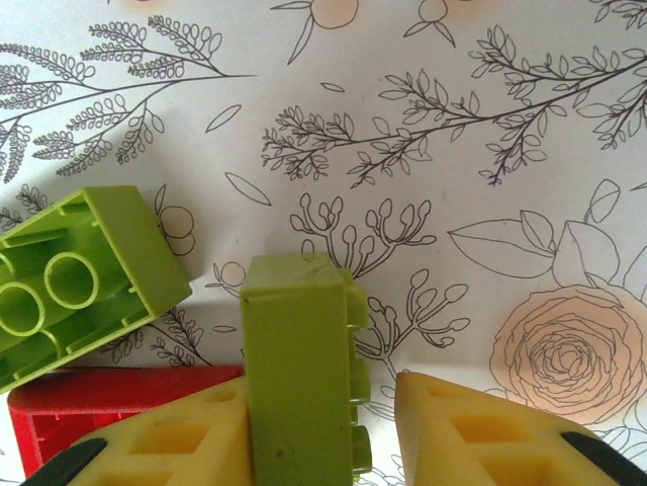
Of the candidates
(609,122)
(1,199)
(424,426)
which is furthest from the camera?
(1,199)

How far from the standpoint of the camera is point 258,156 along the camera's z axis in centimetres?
10.0

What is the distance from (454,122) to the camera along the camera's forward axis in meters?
0.093

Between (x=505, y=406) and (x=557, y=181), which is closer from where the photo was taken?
(x=505, y=406)

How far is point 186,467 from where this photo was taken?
56 millimetres

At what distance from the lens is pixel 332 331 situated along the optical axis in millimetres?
72

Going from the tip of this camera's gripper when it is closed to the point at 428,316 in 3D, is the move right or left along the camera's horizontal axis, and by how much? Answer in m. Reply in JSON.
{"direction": "right", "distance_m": 0.025}

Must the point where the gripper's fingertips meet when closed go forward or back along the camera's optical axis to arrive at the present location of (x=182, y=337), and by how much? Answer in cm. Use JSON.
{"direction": "forward", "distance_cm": 1.7}

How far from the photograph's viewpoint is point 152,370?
0.111 meters

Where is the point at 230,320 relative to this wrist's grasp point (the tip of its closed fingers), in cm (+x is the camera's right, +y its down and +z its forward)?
(-2.7, -1.4, 1.5)

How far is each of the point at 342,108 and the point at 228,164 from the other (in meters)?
0.032

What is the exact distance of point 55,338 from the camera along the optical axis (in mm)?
94

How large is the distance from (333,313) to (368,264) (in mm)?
32

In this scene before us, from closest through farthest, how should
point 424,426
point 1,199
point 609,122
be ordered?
point 424,426 → point 609,122 → point 1,199

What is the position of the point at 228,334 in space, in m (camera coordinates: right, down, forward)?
(-0.027, 0.025, 0.109)

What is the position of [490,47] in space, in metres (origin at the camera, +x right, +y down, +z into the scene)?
(0.038, -0.045, 0.089)

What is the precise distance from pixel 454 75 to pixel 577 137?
32 mm

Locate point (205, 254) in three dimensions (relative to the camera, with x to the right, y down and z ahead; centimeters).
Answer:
(-3.2, 0.3, 10.6)

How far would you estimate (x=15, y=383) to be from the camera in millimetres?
92

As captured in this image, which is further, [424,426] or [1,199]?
[1,199]

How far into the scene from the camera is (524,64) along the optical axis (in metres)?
0.089

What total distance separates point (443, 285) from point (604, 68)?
0.200ft

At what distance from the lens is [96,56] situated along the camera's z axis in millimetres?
100

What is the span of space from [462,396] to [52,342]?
97 mm

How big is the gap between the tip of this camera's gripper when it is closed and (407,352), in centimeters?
2.4

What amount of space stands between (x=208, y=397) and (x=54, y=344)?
0.047 metres
